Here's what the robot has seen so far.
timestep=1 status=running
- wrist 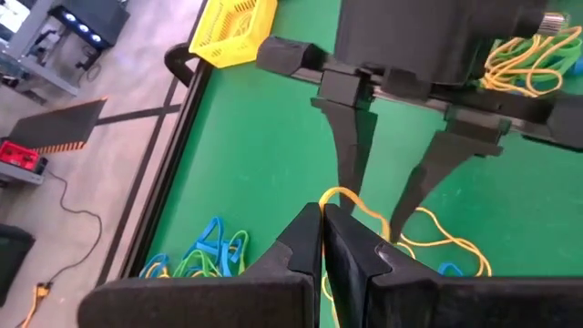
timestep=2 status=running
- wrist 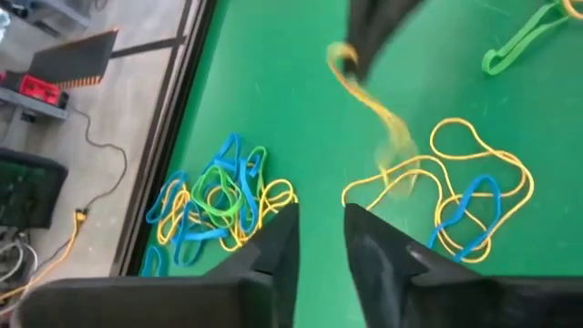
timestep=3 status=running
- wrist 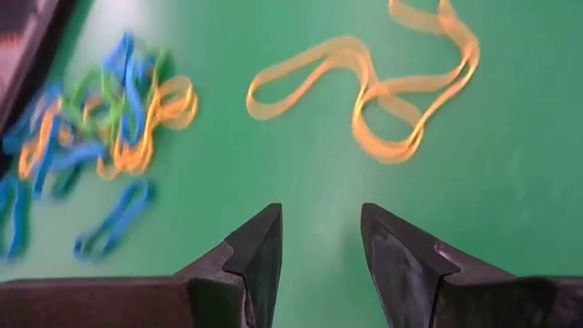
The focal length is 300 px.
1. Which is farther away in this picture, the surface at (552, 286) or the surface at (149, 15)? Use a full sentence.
Seen from the camera, of the surface at (552, 286) and the surface at (149, 15) the further one is the surface at (149, 15).
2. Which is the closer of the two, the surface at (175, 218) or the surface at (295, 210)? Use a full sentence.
For the surface at (175, 218) versus the surface at (295, 210), closer to the camera is the surface at (295, 210).
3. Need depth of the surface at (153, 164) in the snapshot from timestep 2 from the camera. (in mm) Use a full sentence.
The camera is separated from the surface at (153, 164) in the snapshot from timestep 2 by 385 mm.
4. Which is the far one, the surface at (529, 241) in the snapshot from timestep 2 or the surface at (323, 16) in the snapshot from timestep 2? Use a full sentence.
Of the two, the surface at (529, 241) in the snapshot from timestep 2 and the surface at (323, 16) in the snapshot from timestep 2, the farther is the surface at (323, 16) in the snapshot from timestep 2.
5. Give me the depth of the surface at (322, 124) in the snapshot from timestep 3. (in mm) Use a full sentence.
The range from the camera to the surface at (322, 124) in the snapshot from timestep 3 is 186 mm.
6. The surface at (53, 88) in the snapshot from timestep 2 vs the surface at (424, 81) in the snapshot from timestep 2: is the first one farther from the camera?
Yes
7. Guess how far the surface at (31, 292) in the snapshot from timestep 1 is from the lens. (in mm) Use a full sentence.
Relative to the camera, the surface at (31, 292) in the snapshot from timestep 1 sits at a depth of 1826 mm.
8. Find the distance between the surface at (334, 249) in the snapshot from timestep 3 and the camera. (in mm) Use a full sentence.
The surface at (334, 249) in the snapshot from timestep 3 has a depth from the camera of 164 mm.
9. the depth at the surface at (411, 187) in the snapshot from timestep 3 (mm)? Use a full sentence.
The surface at (411, 187) in the snapshot from timestep 3 appears at a camera distance of 159 mm.
